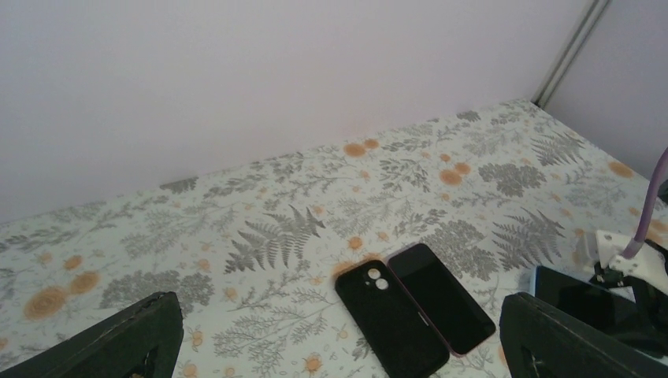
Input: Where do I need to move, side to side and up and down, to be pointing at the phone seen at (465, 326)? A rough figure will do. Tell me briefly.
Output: Approximately 0.15 m to the right and 0.26 m down.
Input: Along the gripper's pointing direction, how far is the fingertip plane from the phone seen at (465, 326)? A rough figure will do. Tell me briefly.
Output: Looks like 0.23 m.
